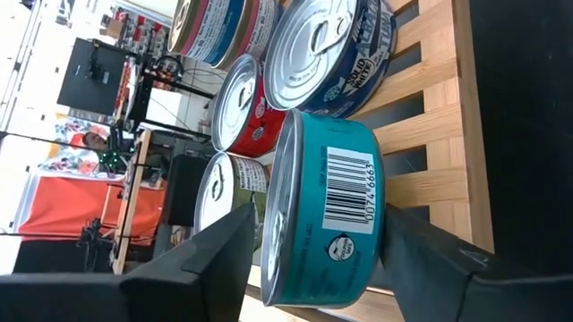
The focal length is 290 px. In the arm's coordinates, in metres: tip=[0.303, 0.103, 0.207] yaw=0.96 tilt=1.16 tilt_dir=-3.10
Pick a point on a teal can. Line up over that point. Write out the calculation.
Teal can: pixel (327, 215)
Where the gripper would land: (315, 214)
Gap right in the picture ≈ 0.013 m
Gap up in the picture ≈ -0.005 m
Picture right, in the arm's axes = (cos(yaw), sin(yaw)) = (cos(0.96), sin(0.96)) = (0.574, 0.819)
Picture up, in the arm's axes = (-sin(yaw), cos(yaw)) = (-0.819, 0.574)
Move = gap right × picture right + gap up × picture up = 0.013 × (0.574, 0.819) + (-0.005) × (-0.819, 0.574) = (0.012, 0.008) m
Goal = tip + move = (0.303, 0.103) + (0.012, 0.008) = (0.315, 0.111) m
Distance to move = √(0.012² + 0.008²) = 0.014 m
Lined up already (within 0.02 m)? 0.014 < 0.02, so yes
